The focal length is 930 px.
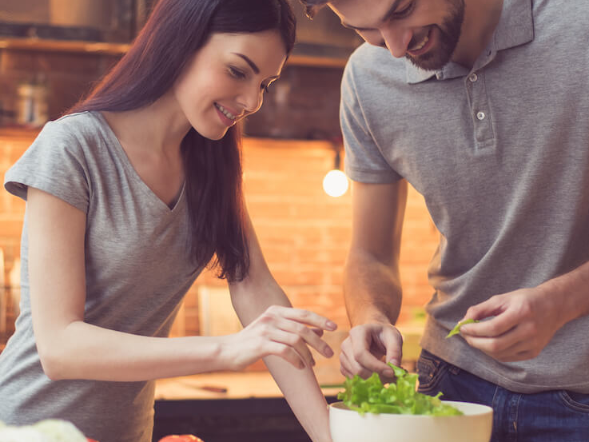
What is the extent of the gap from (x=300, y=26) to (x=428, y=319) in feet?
4.31

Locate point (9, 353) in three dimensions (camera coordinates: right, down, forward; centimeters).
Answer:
(-45, 21, 149)

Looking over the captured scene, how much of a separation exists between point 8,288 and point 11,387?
133 cm

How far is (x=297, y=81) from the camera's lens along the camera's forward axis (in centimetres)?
317

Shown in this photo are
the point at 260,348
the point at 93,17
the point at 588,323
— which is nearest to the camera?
the point at 260,348

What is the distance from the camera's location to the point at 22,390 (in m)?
1.45

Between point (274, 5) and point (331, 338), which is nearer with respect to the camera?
point (274, 5)

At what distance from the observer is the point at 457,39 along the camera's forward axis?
1518mm

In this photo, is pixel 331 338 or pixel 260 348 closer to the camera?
pixel 260 348

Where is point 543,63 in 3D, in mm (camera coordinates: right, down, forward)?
(412, -261, 1516)

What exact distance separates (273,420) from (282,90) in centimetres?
111

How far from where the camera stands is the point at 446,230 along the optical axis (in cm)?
161

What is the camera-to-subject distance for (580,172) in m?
1.50

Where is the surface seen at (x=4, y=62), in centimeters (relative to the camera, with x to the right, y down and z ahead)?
(-91, -50, 294)

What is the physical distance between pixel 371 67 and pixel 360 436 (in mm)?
799

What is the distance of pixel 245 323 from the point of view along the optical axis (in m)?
1.63

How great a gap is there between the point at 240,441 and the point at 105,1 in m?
1.28

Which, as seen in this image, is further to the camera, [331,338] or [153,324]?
[331,338]

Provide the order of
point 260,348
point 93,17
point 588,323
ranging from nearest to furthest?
point 260,348
point 588,323
point 93,17

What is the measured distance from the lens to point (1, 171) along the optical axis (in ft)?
9.61

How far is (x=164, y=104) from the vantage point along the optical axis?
61.0 inches

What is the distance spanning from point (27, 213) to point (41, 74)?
1.62m

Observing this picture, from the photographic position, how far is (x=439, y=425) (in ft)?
3.61
